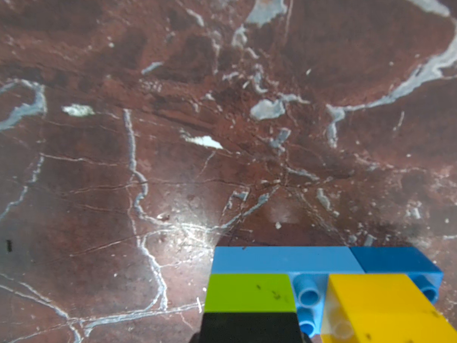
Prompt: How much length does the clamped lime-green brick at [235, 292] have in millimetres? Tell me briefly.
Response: Probably 31 mm.

